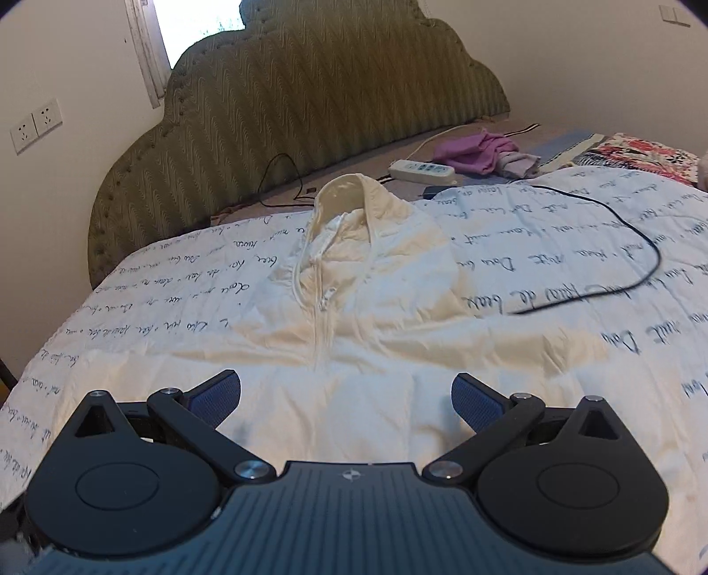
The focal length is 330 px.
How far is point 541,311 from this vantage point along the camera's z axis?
0.972 feet

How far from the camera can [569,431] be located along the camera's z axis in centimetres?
6.4

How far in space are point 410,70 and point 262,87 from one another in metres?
0.684

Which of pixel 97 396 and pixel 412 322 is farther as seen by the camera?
pixel 412 322

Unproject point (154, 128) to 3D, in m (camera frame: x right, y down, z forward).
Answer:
(-0.568, -0.486, 0.743)

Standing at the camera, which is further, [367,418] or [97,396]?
[367,418]

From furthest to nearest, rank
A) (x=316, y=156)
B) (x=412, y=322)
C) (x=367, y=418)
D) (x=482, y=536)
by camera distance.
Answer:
(x=316, y=156)
(x=412, y=322)
(x=367, y=418)
(x=482, y=536)

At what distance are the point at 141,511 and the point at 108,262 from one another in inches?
39.66

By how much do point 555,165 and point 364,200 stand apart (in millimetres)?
714

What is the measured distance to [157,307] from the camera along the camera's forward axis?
0.469 metres

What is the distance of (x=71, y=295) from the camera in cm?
75.4

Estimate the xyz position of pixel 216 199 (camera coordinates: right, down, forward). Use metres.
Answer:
(-0.412, -0.297, 0.931)

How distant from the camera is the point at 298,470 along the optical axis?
57 millimetres

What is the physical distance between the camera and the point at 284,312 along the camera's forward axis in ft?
1.145

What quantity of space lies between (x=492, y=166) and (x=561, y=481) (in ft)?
2.775

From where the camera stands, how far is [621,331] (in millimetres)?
241

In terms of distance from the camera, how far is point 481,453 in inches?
2.45

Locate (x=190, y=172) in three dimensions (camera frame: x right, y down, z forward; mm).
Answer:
(-472, -366, 850)

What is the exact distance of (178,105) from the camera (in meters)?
0.751

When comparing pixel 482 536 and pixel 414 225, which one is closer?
pixel 482 536

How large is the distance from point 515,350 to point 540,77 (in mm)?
1978

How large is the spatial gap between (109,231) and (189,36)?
681mm

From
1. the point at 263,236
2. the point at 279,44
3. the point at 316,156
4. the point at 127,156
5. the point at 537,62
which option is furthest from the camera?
the point at 537,62
